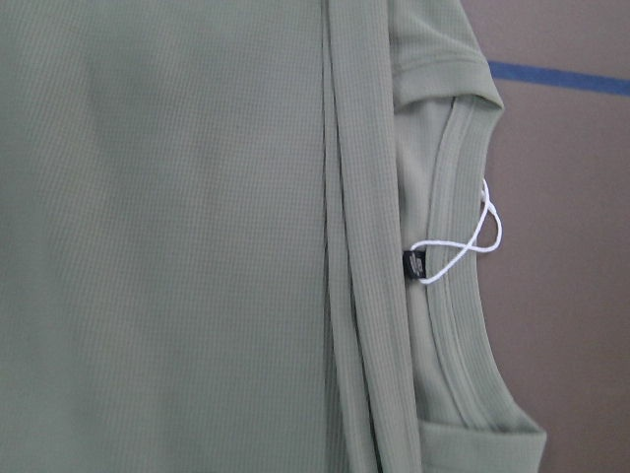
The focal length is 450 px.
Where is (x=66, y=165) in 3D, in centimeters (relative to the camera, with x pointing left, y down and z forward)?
(11.9, -3.3, 21.6)

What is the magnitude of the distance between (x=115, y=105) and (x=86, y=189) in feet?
0.14

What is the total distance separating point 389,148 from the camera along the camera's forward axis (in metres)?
0.22

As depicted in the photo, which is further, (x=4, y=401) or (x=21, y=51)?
(x=21, y=51)

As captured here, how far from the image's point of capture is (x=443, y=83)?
0.24m

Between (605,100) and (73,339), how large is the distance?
11.64 inches

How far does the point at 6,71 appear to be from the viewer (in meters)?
0.22

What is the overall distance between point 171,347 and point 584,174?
0.735 feet

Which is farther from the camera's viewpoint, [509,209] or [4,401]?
[509,209]

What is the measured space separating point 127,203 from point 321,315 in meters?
0.10

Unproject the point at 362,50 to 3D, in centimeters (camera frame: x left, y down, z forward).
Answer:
(-2.4, -9.4, 23.2)

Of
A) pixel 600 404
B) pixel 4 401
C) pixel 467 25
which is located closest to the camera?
pixel 4 401

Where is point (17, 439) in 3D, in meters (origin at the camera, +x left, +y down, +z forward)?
(0.127, 0.087, 0.192)

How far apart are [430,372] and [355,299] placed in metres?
0.05

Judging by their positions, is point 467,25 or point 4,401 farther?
point 467,25

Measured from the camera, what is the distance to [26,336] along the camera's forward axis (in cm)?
20.0

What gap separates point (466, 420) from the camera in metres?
0.21

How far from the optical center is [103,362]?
198 mm

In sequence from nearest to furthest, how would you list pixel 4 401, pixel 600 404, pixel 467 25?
pixel 4 401 → pixel 600 404 → pixel 467 25

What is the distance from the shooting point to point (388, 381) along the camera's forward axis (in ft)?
0.67

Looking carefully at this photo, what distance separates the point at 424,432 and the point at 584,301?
104 mm

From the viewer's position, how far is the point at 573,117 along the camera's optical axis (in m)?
0.24

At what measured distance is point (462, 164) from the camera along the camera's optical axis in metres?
0.23
